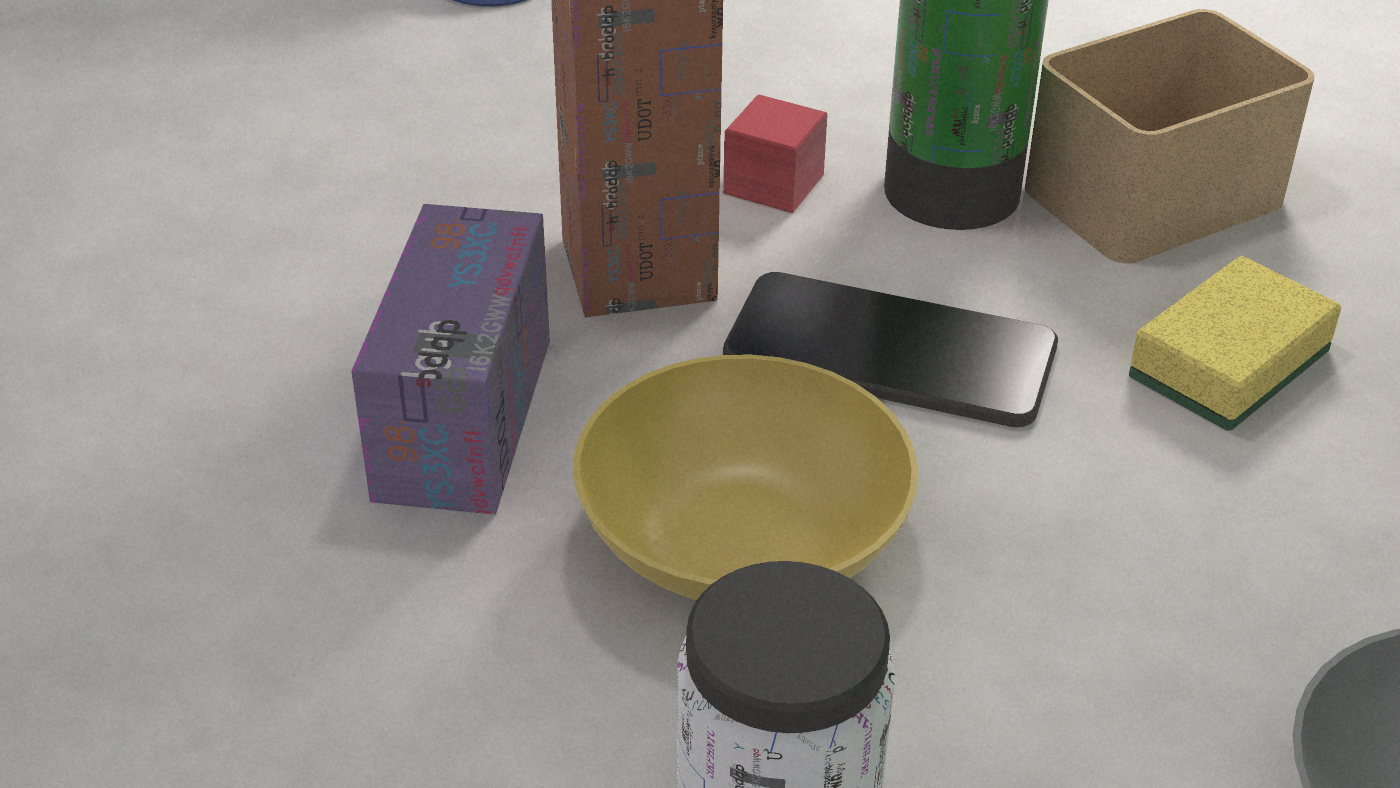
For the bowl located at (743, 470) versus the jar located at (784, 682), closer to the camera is the jar.
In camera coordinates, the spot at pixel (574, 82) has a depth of eighty-eight centimetres.
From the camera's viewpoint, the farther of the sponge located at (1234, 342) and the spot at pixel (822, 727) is the sponge located at (1234, 342).
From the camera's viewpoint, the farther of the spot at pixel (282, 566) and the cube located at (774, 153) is the cube located at (774, 153).
